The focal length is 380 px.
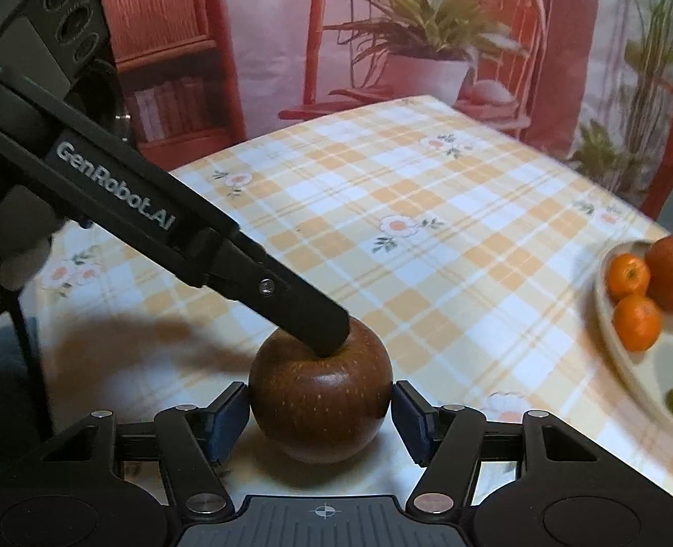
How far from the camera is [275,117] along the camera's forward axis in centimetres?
63.2

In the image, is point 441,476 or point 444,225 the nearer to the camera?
point 441,476

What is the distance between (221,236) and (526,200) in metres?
0.336

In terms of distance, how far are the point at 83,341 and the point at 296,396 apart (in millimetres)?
194

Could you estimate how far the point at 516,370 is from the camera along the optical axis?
8.10 inches

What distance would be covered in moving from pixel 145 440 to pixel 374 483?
12.2cm

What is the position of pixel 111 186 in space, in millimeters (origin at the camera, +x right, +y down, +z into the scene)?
(-51, -21, 76)

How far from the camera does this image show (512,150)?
0.432 metres

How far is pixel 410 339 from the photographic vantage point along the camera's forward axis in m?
0.225

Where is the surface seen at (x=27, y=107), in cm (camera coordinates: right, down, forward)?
(-7.2, -4.1, 6.3)

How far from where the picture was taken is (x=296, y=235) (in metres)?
0.301

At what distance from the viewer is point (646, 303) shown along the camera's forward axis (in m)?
0.193

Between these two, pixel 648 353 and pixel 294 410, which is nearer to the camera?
pixel 294 410

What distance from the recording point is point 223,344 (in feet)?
0.740

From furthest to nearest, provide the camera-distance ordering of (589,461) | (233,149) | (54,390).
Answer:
(233,149), (54,390), (589,461)

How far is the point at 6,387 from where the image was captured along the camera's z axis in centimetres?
19.1

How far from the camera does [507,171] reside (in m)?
0.387

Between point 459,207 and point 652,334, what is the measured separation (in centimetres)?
19.7

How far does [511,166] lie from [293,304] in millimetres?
369

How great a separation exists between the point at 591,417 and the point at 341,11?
613 mm

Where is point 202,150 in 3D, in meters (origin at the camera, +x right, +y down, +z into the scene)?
(-0.241, -0.227, 0.651)

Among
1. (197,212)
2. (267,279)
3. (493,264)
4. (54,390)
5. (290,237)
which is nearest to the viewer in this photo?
(197,212)

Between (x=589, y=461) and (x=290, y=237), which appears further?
(x=290, y=237)
